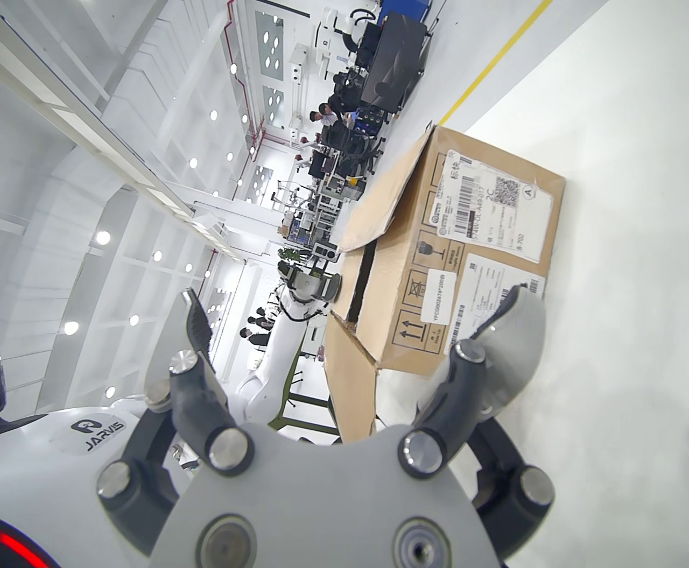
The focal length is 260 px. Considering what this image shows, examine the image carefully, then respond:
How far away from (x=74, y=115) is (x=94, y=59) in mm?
1072

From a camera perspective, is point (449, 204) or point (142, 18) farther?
point (142, 18)

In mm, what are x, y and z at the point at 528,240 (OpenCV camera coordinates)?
(187, -27, 237)

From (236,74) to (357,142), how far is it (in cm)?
446.4

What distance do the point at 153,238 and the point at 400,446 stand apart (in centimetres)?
675.2

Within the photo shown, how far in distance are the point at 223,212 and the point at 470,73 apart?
563.7 cm

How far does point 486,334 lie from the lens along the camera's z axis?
82mm

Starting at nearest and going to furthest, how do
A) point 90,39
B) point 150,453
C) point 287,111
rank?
point 150,453 < point 90,39 < point 287,111

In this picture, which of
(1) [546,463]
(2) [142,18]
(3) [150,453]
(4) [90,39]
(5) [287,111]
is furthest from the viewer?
(5) [287,111]

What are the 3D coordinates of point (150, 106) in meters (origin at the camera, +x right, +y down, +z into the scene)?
(-3.324, -2.937, 4.432)

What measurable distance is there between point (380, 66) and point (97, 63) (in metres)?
4.330

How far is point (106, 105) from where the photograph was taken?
12.678 feet

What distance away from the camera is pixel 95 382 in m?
4.454

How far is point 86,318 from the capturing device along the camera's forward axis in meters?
4.223

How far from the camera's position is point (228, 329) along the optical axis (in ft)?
22.810

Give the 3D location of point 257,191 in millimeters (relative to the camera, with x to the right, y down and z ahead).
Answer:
(-2174, -2167, 7133)

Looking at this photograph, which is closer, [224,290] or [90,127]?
[90,127]

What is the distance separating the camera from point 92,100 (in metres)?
3.683

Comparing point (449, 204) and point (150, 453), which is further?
point (449, 204)

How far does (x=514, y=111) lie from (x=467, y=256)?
0.311 metres

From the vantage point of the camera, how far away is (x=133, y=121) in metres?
4.203

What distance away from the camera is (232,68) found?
6.052 metres

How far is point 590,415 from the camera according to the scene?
0.182 meters
